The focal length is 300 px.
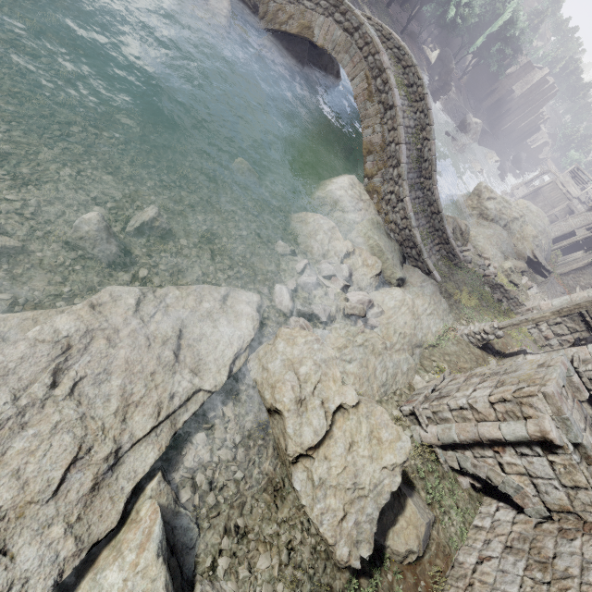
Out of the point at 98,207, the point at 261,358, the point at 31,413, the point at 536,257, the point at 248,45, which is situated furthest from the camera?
the point at 536,257

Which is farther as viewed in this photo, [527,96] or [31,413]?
[527,96]

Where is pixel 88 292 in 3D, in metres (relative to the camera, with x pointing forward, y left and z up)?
(6.39, 4.48, 0.07)

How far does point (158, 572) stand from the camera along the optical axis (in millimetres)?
4035

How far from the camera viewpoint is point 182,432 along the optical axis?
18.9 ft

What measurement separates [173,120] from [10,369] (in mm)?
9783

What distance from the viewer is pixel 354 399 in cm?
574

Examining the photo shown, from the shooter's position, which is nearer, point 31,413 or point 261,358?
point 31,413

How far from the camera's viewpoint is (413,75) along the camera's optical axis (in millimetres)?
14609

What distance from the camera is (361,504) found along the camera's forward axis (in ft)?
16.2

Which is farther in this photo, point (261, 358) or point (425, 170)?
point (425, 170)

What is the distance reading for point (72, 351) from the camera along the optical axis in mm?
5051

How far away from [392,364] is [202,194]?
8.32 m

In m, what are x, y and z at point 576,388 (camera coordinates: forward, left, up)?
(6.97, -6.61, -2.17)

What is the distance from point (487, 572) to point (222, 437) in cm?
588

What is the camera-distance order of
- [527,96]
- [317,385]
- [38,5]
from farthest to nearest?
1. [527,96]
2. [38,5]
3. [317,385]

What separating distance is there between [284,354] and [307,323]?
7.21 ft

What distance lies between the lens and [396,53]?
48.5ft

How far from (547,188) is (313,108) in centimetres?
5955

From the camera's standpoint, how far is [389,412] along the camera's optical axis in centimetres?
837

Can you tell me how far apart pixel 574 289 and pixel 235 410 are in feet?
135

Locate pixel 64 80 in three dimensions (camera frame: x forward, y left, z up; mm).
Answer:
(8852, 6929, 6431)

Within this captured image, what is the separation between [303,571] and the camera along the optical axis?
16.9ft
